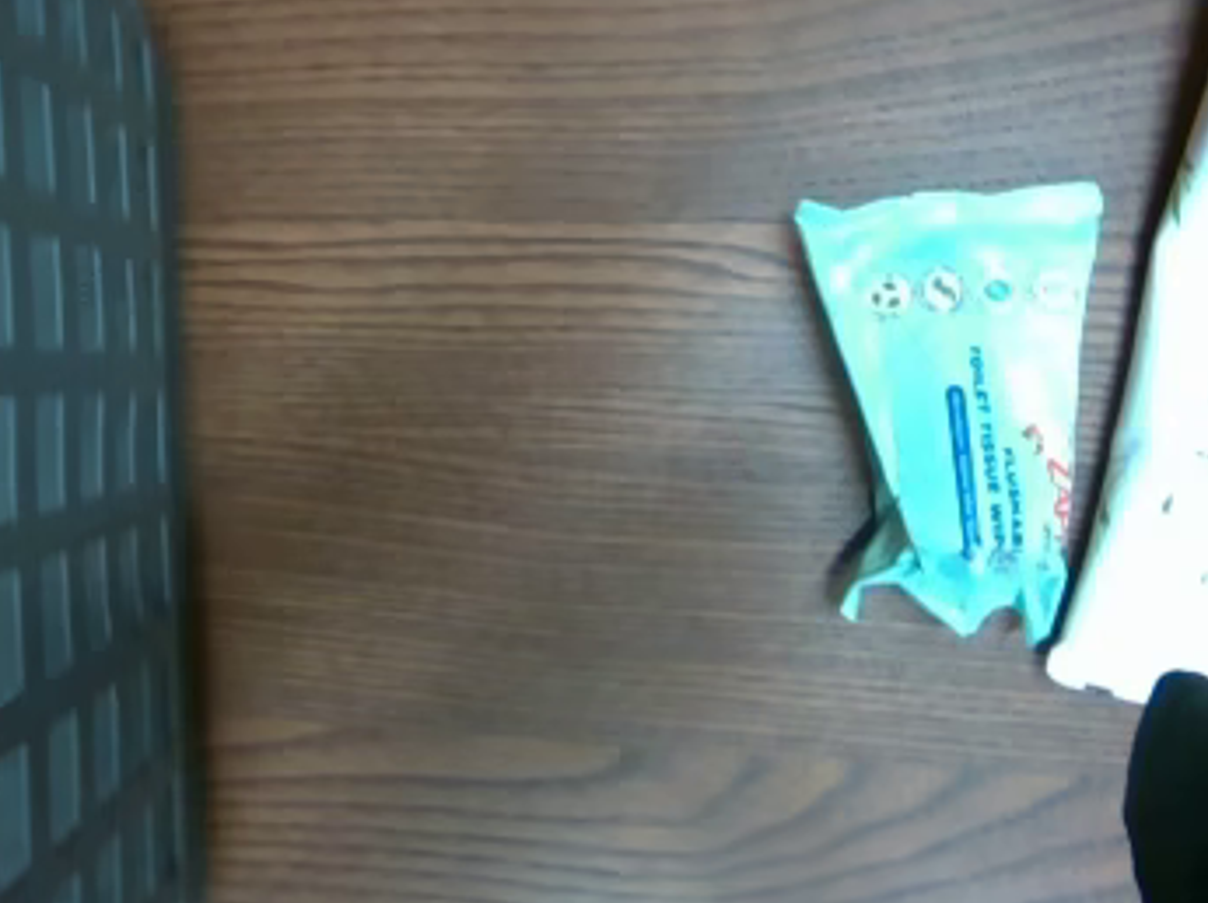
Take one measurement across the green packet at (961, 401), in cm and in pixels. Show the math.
Physical span ~ 12.4 cm
Opposite edges: (947, 195), (977, 625)
Span in the image = sqrt((977 - 947)**2 + (625 - 195)**2) = 431 px
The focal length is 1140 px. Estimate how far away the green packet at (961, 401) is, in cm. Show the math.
Depth = focal length * physical span / span in the image = 1140 * 12.4 / 431 = 32.8 cm
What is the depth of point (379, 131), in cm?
37.0
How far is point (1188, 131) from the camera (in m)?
0.333
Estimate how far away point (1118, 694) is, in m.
0.320
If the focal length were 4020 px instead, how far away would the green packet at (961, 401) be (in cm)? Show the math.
Depth = focal length * physical span / span in the image = 4020 * 12.4 / 431 = 115.7 cm
